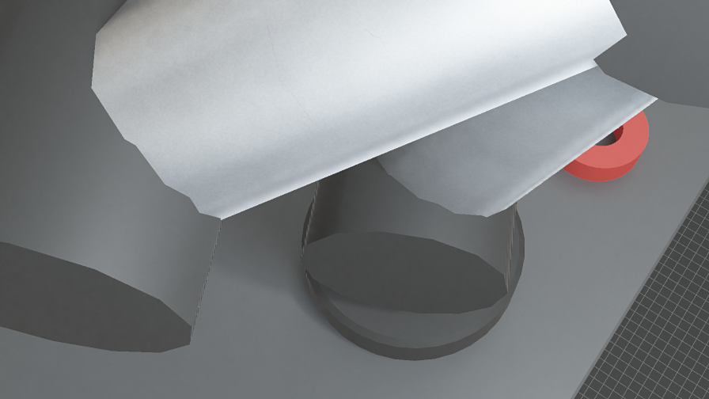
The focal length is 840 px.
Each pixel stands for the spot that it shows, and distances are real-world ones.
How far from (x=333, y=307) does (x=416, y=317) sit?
0.051m

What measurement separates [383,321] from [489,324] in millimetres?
65

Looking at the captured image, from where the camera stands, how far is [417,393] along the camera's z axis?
0.521 meters

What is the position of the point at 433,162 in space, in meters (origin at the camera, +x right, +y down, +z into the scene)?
(0.035, -0.016, 0.371)

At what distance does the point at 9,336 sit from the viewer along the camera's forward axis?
0.544 meters

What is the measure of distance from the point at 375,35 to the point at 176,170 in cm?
7.6

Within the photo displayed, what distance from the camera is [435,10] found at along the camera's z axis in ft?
0.756

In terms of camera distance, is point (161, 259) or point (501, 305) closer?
point (161, 259)

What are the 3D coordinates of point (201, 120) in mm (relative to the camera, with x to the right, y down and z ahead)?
(-46, -23, 252)

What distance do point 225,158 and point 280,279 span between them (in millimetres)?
306

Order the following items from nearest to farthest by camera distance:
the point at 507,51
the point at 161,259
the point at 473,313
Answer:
1. the point at 507,51
2. the point at 161,259
3. the point at 473,313

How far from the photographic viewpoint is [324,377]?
527 millimetres

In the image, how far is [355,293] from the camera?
46.8 cm

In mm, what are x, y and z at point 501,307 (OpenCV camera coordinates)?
(89, 65, 511)

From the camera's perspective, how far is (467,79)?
24.4cm

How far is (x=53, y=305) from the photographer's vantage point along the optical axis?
0.923ft

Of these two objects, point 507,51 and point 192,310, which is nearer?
point 507,51

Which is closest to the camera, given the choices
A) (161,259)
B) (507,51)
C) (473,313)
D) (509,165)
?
(507,51)

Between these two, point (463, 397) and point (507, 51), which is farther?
point (463, 397)

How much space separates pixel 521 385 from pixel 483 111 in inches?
11.76

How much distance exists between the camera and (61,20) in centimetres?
26.6

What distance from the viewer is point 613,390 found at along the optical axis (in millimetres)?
1258
